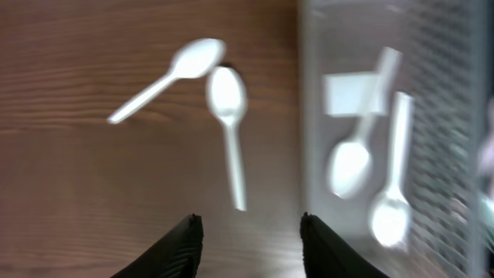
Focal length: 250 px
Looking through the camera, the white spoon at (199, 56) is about 301 mm away.
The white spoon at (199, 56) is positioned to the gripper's left.
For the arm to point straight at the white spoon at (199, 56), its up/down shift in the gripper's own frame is 29 mm up.
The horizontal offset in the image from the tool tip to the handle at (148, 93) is 125 mm left.
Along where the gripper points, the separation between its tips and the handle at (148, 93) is 235 mm.
